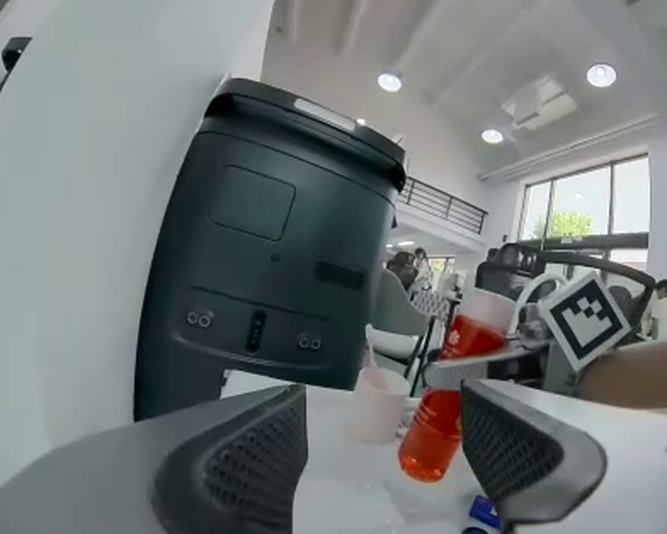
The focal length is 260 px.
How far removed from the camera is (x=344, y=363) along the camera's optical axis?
1.916ft

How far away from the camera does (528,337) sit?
18.9cm

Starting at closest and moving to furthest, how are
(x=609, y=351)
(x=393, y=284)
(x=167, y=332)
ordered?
(x=609, y=351), (x=167, y=332), (x=393, y=284)

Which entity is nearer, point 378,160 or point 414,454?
point 414,454

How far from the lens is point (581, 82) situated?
8.422ft

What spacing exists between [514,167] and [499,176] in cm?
55.1

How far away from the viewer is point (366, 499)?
22.7cm

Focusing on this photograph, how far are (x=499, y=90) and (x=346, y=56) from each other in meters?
3.206

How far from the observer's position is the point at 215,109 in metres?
0.485

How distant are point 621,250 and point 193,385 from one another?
19.093ft

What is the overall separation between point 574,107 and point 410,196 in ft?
13.498

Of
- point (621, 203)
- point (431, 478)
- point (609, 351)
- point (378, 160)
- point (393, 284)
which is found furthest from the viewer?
point (621, 203)

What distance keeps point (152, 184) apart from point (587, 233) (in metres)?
6.112

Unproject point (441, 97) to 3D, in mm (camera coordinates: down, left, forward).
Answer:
(-3759, -2231, 4653)

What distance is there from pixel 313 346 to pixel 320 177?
1.179 ft

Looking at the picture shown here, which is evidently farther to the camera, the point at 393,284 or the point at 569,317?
the point at 393,284

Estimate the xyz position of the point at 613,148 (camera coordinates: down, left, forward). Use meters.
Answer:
(-2.232, -5.028, 2.738)

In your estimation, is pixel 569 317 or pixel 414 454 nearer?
pixel 569 317

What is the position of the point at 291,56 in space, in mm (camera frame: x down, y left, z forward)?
(-4211, 1015, 4389)

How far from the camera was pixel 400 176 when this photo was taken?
58.6 cm

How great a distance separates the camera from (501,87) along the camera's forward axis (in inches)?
145.79

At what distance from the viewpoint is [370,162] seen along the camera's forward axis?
555 millimetres

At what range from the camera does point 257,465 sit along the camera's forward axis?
79 millimetres
